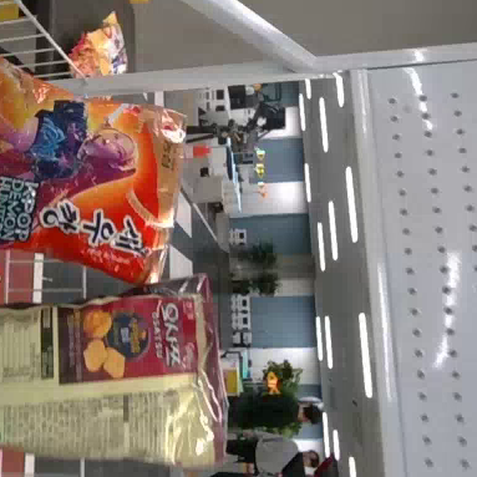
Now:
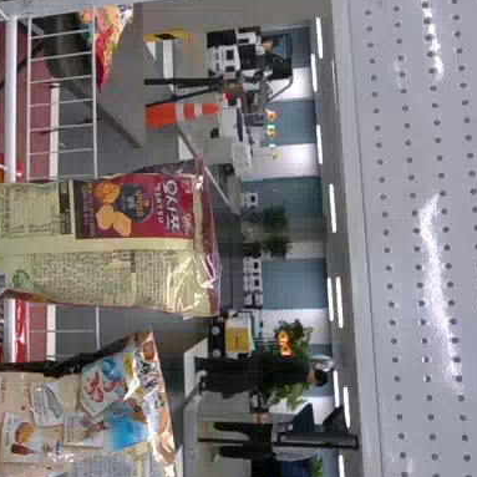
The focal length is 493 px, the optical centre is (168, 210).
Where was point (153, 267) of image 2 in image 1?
[150, 413]
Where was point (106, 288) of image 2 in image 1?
[94, 443]
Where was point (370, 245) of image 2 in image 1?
[402, 390]
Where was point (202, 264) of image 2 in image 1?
[206, 403]
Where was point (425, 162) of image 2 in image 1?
[463, 294]
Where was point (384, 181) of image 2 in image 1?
[416, 314]
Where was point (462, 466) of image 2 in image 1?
out of view
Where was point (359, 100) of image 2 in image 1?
[386, 218]
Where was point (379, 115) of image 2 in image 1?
[409, 236]
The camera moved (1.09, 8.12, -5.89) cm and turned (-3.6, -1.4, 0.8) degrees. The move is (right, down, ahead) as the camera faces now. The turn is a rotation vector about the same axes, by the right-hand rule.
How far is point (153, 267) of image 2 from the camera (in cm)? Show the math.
Same point in image 1: (150, 413)
Lens distortion: small
Corrected for the turn = (150, 413) rotated by (3.6, 1.4, -0.8) degrees = (165, 378)
Parallax in y = 378 - 267 = 111 px
Pixels from centre = 378 - 210 = 168 px
Depth = (focal length * move down - pixels from centre * move ahead) / parallax = (493 * 8.12 - 168 * (-5.89)) / 111 = (4003.16 - (-989.52)) / 111 = 4992.68 / 111 = 45.0 cm
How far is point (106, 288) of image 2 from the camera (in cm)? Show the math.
Same point in image 1: (94, 443)
Lens distortion: small
Corrected for the turn = (94, 443) rotated by (3.6, 1.4, -0.8) degrees = (111, 406)
Parallax in y = 406 - 288 = 118 px
Pixels from centre = 406 - 210 = 196 px
Depth = (focal length * move down - pixels from centre * move ahead) / parallax = (493 * 8.12 - 196 * (-5.89)) / 118 = (4003.16 - (-1154.44)) / 118 = 5157.6 / 118 = 43.7 cm
